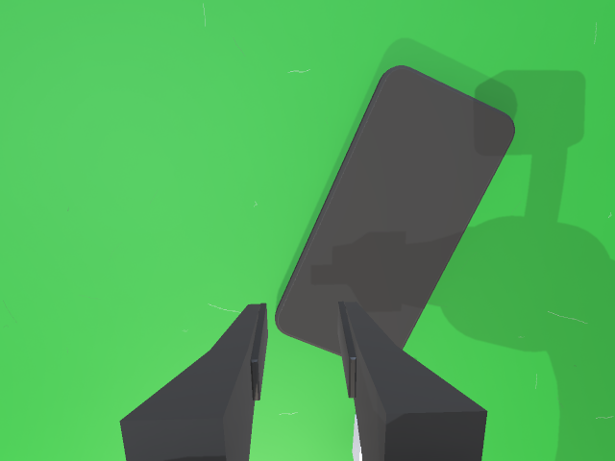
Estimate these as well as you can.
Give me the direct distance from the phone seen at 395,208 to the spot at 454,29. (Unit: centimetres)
about 9.1 centimetres

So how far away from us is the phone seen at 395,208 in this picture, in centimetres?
about 22.6 centimetres

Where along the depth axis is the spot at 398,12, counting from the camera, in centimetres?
about 21.3 centimetres

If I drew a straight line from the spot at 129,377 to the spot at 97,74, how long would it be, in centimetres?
about 16.3 centimetres

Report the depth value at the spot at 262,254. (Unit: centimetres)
about 23.8 centimetres

